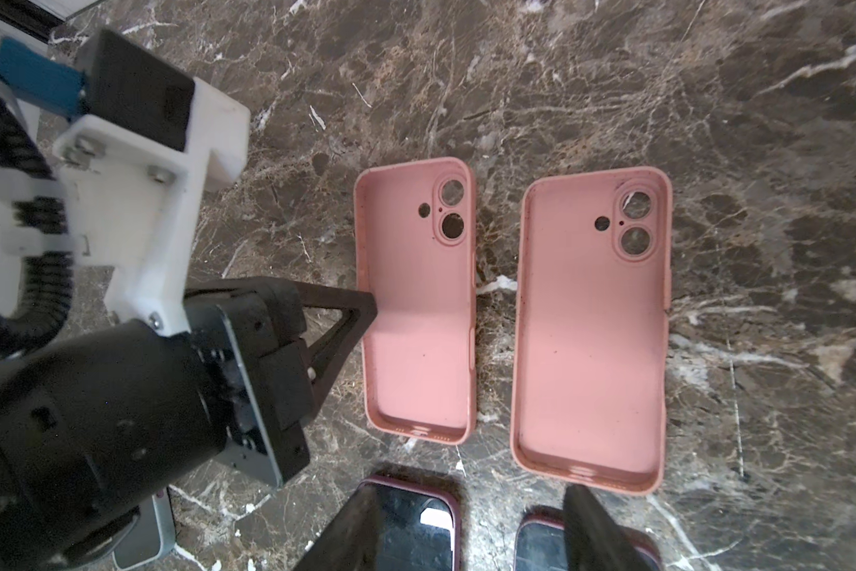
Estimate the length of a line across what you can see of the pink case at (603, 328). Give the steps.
True size ≈ 7.6 cm
Edges: (516, 325), (667, 331)
Size in pixels = √((667 - 516)² + (331 - 325)²) = 151 px
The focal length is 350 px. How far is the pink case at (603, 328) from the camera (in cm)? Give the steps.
Depth = focal length · true size / size in pixels = 350 · 7.6 / 151 = 17.6 cm
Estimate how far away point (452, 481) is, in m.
0.21
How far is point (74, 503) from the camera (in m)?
0.09
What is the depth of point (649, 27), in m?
0.19
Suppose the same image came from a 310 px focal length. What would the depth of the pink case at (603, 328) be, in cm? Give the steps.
Depth = focal length · true size / size in pixels = 310 · 7.6 / 151 = 15.6 cm
